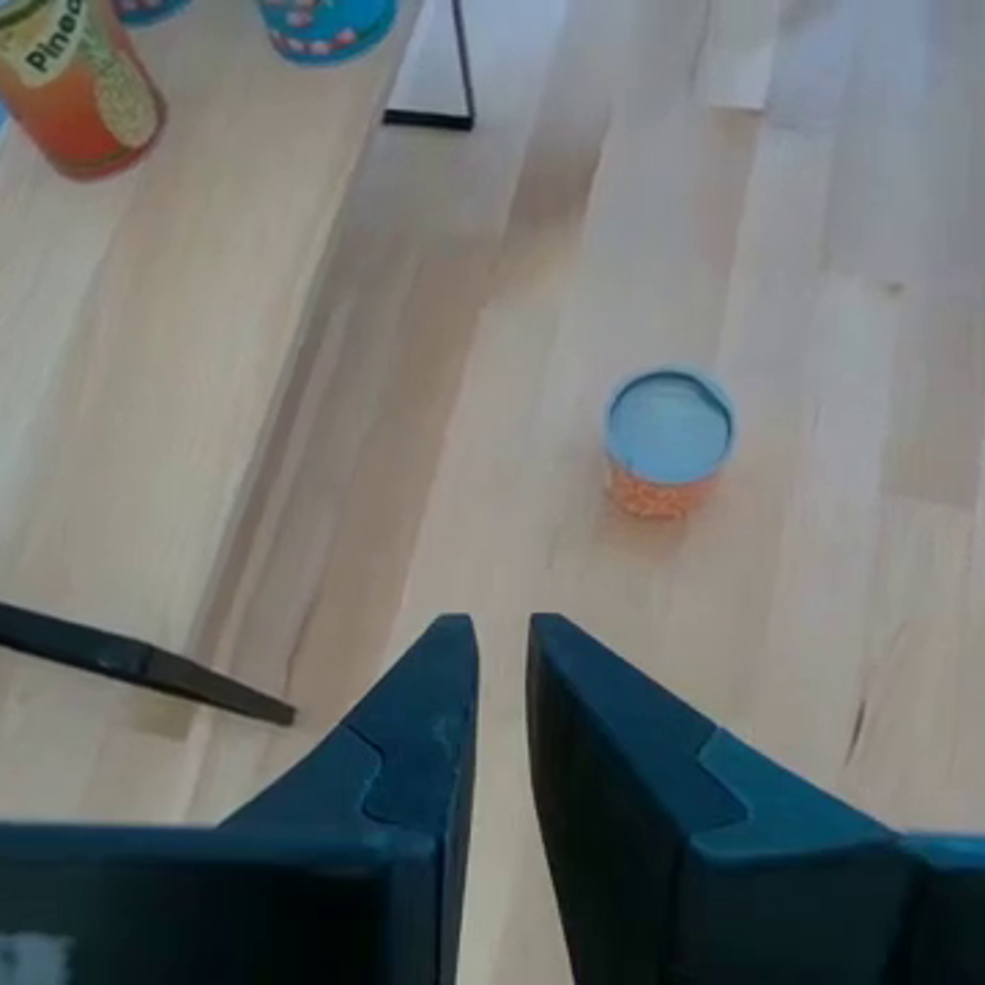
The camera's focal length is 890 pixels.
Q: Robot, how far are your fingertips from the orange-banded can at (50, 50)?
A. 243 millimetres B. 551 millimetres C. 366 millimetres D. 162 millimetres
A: C. 366 millimetres
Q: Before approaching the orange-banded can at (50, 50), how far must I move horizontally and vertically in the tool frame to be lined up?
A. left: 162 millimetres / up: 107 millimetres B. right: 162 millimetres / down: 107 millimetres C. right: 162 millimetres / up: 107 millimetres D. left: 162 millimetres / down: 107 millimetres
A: A. left: 162 millimetres / up: 107 millimetres
